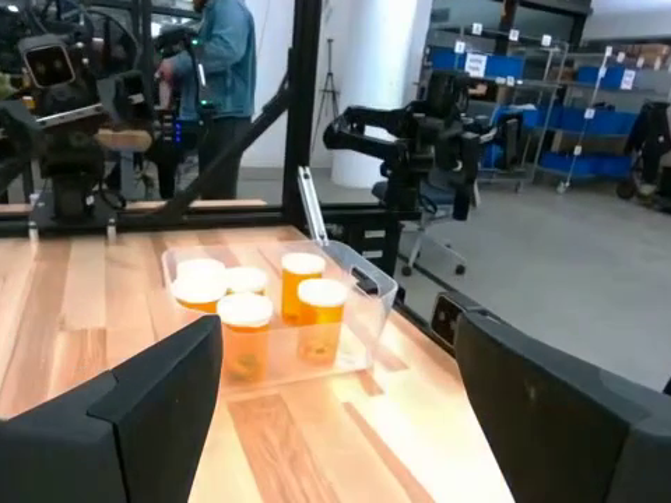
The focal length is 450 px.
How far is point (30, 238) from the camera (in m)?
0.666
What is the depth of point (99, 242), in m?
0.676
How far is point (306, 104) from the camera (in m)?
0.768
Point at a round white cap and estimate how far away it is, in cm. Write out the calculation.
Location: (304, 264)
Opposite edges: (281, 264), (325, 264)
Span in the image = 325 - 281 = 44 px
True span: about 4.5 cm
Depth = focal length * true span / span in the image = 450 * 4.5 / 44 = 46.0 cm
